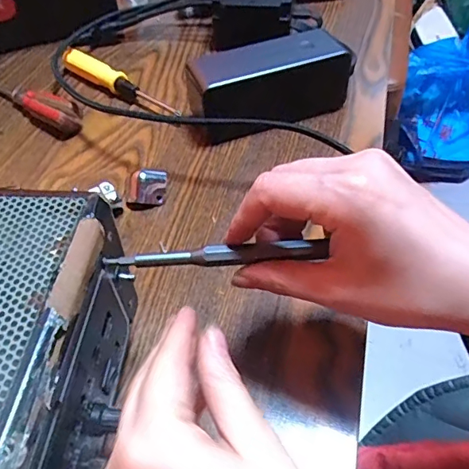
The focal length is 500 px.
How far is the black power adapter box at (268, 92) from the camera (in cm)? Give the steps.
Edge pixels: (190, 105), (352, 60)
Physical size across the line of sight: about 14.6 cm
Size in the image = sqrt((352 - 190)^2 + (105 - 60)^2) = 168 px
Depth = focal length * physical size / size in the image = 500 * 14.6 / 168 = 43.5 cm
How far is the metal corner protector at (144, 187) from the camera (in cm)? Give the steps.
Edge pixels: (127, 189), (166, 189)
Physical size across the line of sight: about 2.9 cm
Size in the image = 166 - 127 = 39 px
Depth = focal length * physical size / size in the image = 500 * 2.9 / 39 = 37.2 cm
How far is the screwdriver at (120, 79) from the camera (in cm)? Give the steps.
Edge pixels: (63, 54), (179, 116)
Physical size across the line of sight: about 12.6 cm
Size in the image = sqrt((179 - 63)^2 + (116 - 54)^2) = 132 px
Depth = focal length * physical size / size in the image = 500 * 12.6 / 132 = 47.7 cm
